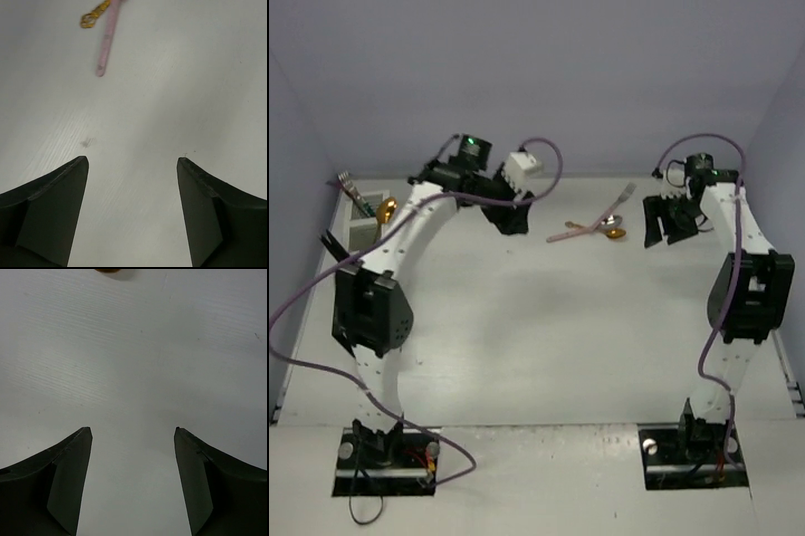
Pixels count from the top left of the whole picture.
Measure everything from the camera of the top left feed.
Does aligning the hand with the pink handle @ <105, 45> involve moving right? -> no
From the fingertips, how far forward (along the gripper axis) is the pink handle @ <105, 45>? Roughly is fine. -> About 22 cm, forward only.
